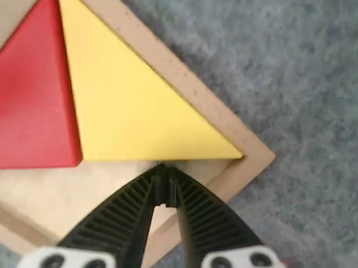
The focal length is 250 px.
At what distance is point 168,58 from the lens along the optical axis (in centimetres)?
9.9

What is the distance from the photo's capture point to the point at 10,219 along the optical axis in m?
0.12

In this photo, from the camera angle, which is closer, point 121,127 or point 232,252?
point 232,252

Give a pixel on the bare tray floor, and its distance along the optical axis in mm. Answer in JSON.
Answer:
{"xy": [84, 192], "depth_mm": 125}

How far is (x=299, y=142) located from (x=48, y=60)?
0.12 metres

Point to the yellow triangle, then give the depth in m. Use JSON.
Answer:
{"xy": [134, 117], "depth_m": 0.105}

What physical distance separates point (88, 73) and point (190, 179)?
6.1cm

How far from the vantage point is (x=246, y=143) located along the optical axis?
11.2 cm

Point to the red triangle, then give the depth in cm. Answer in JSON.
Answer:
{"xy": [34, 107], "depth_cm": 10.2}

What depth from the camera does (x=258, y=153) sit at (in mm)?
115

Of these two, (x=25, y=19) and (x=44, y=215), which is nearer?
(x=25, y=19)

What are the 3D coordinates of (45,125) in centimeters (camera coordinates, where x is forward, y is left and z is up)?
(10.4, 5.3, 0.2)

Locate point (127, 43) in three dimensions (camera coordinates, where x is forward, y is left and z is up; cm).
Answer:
(9.6, 1.8, 3.3)

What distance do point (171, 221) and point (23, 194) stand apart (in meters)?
0.07

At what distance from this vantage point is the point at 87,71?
0.324ft

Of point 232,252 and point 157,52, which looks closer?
point 232,252

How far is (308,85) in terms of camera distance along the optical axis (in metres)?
0.11

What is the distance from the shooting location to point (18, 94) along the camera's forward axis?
10.0 centimetres

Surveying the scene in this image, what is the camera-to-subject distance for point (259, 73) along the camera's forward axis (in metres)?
0.11

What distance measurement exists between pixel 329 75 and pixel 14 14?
0.13 m
